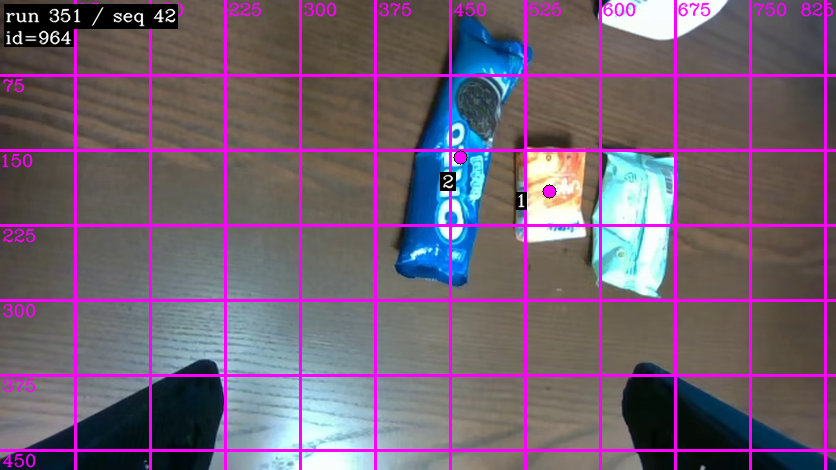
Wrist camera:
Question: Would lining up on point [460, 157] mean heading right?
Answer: yes

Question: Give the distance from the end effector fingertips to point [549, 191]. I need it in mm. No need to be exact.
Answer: around 266 mm

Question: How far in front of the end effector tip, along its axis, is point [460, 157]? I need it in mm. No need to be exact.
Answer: around 230 mm

